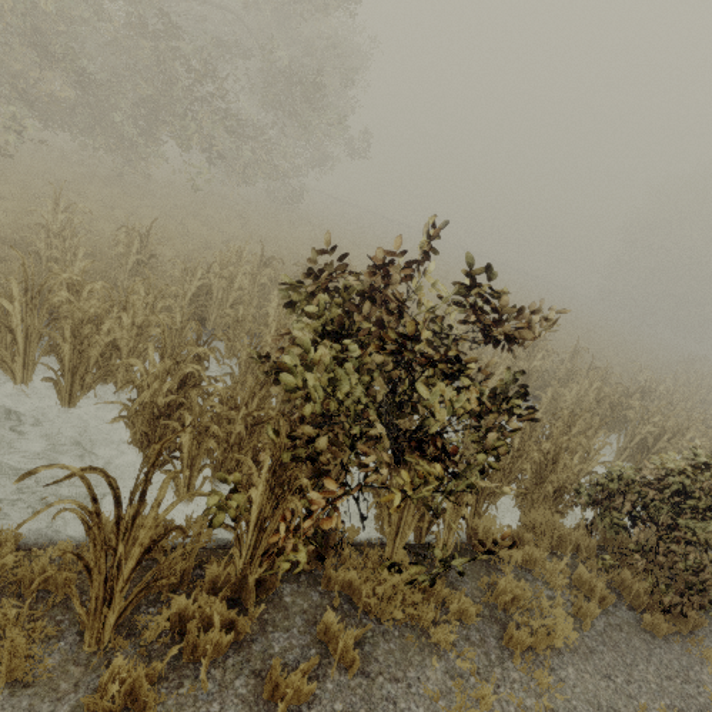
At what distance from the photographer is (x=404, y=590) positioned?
4.52m

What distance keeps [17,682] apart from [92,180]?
1769 cm

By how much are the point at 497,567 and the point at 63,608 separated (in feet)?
16.2

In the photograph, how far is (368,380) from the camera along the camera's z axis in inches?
177

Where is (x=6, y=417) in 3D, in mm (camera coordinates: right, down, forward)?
(-4414, 797, 6089)

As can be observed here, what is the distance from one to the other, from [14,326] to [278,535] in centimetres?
468

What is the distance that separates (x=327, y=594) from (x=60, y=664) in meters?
2.30

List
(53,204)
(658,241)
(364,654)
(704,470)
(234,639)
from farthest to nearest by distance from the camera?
(658,241)
(53,204)
(704,470)
(364,654)
(234,639)

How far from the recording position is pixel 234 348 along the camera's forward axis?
9168 mm

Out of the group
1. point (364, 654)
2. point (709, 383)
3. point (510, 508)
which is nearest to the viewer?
point (364, 654)

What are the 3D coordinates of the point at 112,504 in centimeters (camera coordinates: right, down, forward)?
(-281, 174, 544)

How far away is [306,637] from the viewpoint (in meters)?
4.21

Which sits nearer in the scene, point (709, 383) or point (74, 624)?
point (74, 624)

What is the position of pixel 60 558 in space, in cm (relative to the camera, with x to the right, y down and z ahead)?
(-270, 188, 432)

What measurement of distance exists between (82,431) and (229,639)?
154 inches

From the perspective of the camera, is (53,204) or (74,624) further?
(53,204)

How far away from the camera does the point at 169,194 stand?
2033 cm

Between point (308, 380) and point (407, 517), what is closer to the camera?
point (308, 380)

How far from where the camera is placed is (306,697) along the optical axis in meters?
3.62

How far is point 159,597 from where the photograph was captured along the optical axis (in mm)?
4148

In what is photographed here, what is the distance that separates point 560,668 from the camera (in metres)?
4.79
